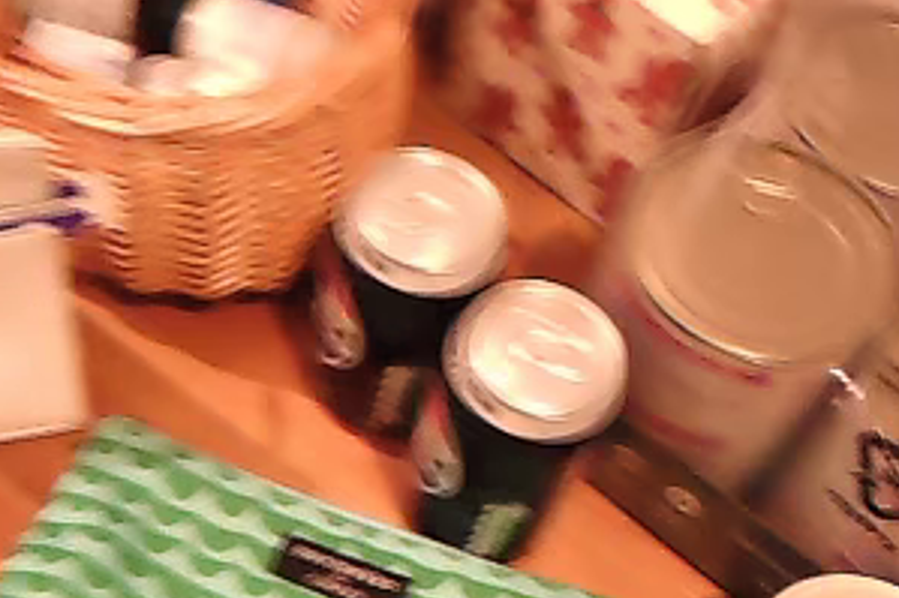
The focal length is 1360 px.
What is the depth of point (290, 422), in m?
0.56
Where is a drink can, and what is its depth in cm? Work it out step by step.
Location: (527, 392)
Opposite edges: (443, 371), (566, 458)
Apparent size = √((566 - 443)² + (458 - 371)²) = 151 px
True size ≈ 5.0 cm
Depth = focal length · true size / apparent size = 1360 · 5.0 / 151 = 45.0 cm
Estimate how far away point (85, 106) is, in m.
0.48
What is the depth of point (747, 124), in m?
0.51
